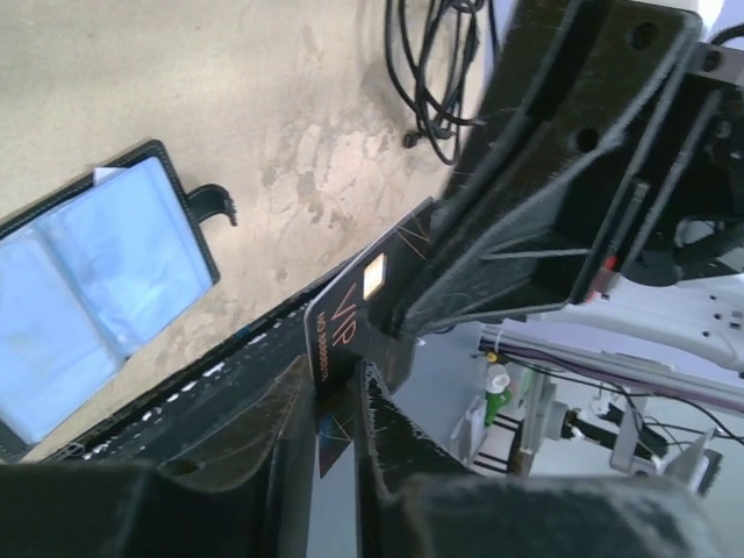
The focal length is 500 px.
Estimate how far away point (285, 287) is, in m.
0.418
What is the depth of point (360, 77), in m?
0.447
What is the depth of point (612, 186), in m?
0.166
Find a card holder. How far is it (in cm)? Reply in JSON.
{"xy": [11, 326], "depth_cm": 23.5}
